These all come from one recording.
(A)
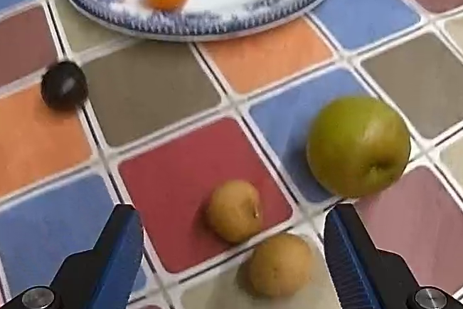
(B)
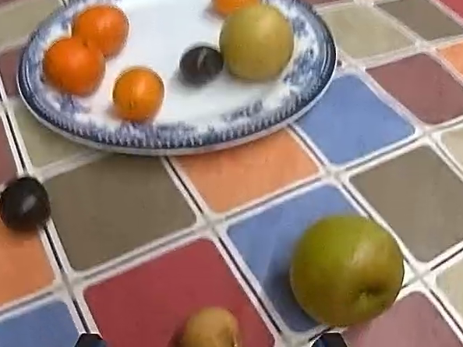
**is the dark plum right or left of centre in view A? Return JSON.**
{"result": "left"}

